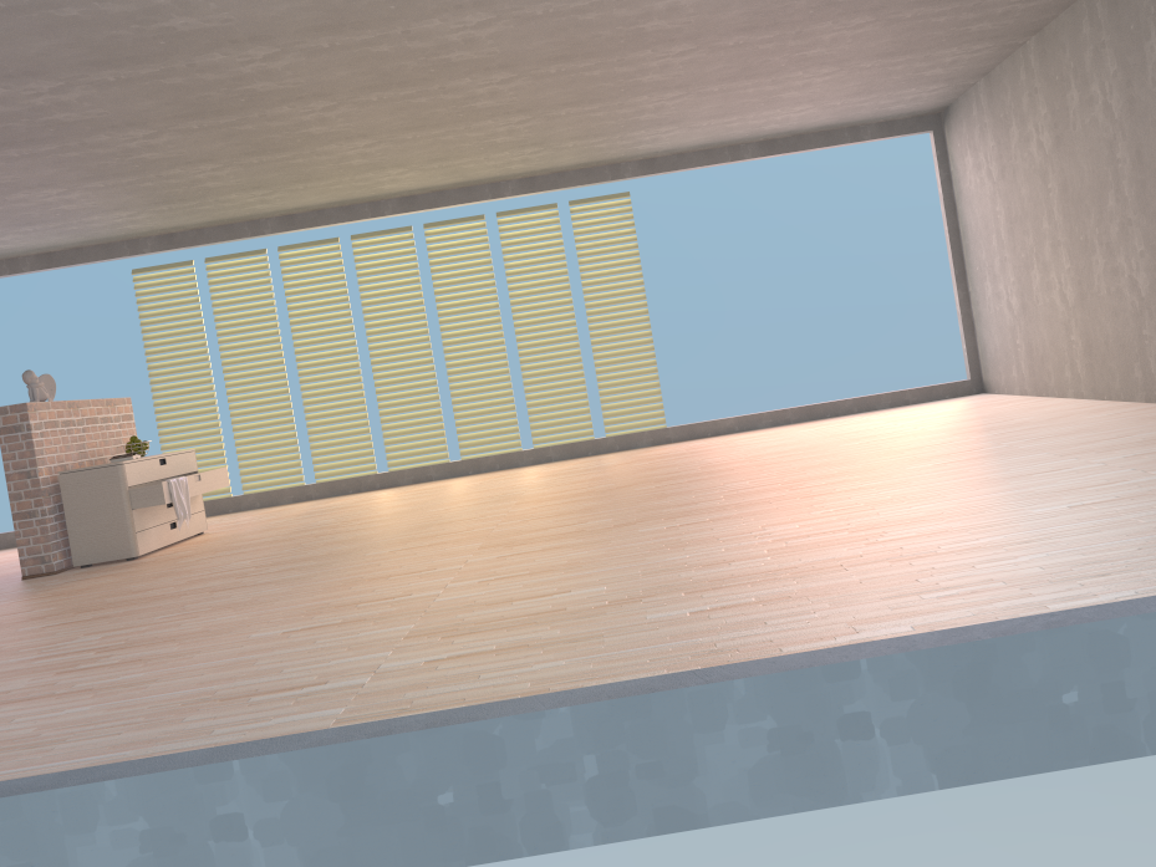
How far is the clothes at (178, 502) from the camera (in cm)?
705.6
